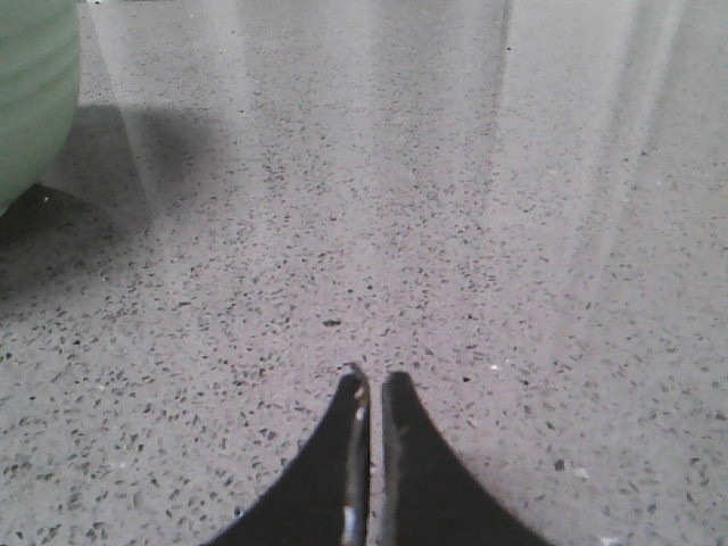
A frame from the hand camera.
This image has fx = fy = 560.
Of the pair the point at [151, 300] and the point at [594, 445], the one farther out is the point at [151, 300].
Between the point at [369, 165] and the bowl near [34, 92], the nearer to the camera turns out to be the bowl near [34, 92].
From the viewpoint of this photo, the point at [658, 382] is 16.8 cm away.
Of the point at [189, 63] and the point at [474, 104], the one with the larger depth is the point at [189, 63].
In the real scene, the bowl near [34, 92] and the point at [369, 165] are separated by 14.6 cm, point to point.
